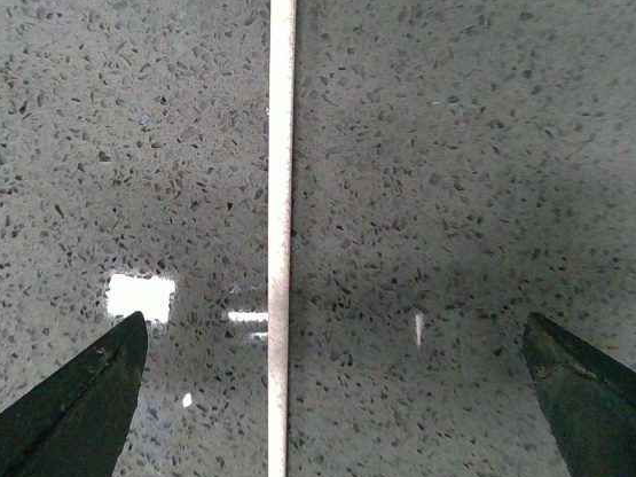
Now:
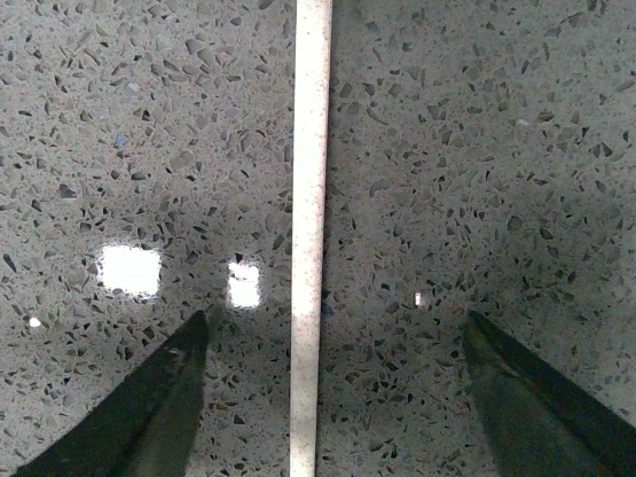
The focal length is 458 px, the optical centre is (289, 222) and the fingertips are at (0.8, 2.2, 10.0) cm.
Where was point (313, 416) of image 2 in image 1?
[286, 333]
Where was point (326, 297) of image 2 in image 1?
[295, 235]
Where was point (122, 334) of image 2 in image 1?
[141, 265]
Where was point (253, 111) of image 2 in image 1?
[241, 97]
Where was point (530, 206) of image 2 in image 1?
[445, 166]
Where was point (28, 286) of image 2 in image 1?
[71, 228]
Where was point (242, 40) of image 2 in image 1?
[233, 47]
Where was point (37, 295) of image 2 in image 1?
[78, 235]
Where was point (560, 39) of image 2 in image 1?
[460, 44]
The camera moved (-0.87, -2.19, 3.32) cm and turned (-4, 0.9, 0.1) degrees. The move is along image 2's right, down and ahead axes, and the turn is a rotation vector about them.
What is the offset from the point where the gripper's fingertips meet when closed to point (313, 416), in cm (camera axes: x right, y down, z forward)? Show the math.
Same point in image 1: (286, 333)
Lens distortion: small
With the camera's turn undone = (286, 333) rotated by (4, -0.9, -0.1) degrees = (279, 300)
Shift in y = 300 - 416 = -116 px
Pixels from centre = 300 - 222 = 78 px
Depth = (focal length × move down - pixels from centre × move ahead) / shift = (458 × (-2.19) - 78 × 3.32) / (-116) = (-1003.02 - 258.96) / (-116) = -1261.98 / (-116) = 10.9 cm
Right of the camera = (x - centre x) × depth / focal length = (313 - 289) × 10.9 / 458 = 0.6 cm
Down from the camera = (y - centre y) × depth / focal length = (416 - 222) × 10.9 / 458 = 4.6 cm
From the fingertips = (right, down, depth) - fingertips = (0.6, 4.6, 10.9) - (0.8, 2.2, 10.0) = (-0.2, 2.4, 0.9) cm
Would the fingertips close on that exact spot? no
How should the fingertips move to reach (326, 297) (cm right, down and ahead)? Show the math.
Same point in image 1: (295, 235)
Lens distortion: small
With the camera's turn undone = (295, 235) rotated by (4, -0.9, -0.1) degrees = (288, 203)
Shift in y = 203 - 297 = -94 px
Pixels from centre = 203 - 222 = -19 px
Depth = (focal length × move down - pixels from centre × move ahead) / shift = (458 × (-2.19) - (-19) × 3.32) / (-94) = (-1003.02 - (-63.08)) / (-94) = -939.94 / (-94) = 10.0 cm
Right of the camera = (x - centre x) × depth / focal length = (326 - 289) × 10.0 / 458 = 0.8 cm
Down from the camera = (y - centre y) × depth / focal length = (297 - 222) × 10.0 / 458 = 1.6 cm
From the fingertips = (right, down, depth) - fingertips = (0.8, 1.6, 10.0) - (0.8, 2.2, 10.0) = (0.0, -0.6, 0.0) cm
Would the fingertips close on that exact spot? yes
